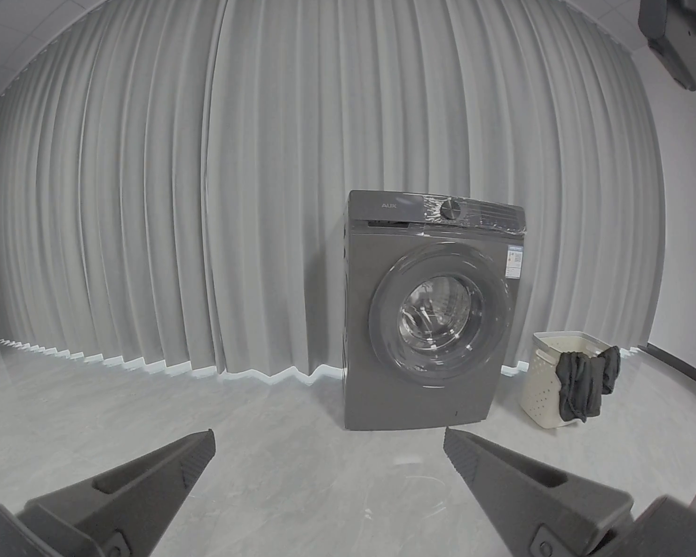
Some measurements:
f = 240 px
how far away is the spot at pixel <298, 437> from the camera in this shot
78.8 centimetres.

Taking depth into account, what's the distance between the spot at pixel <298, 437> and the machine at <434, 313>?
68.9 centimetres.

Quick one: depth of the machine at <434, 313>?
86.5 centimetres.

